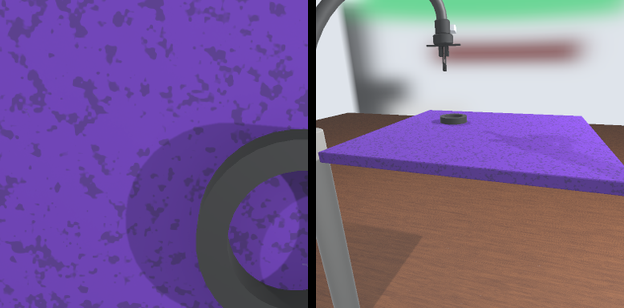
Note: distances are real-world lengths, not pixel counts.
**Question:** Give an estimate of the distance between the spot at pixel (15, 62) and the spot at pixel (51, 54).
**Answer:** 19 millimeters

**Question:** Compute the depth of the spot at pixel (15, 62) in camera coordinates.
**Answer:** 348 millimeters

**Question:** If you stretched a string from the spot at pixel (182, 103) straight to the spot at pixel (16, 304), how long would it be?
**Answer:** 147 millimeters

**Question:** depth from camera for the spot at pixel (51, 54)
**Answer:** 345 millimeters

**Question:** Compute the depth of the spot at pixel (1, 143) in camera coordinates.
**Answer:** 359 millimeters

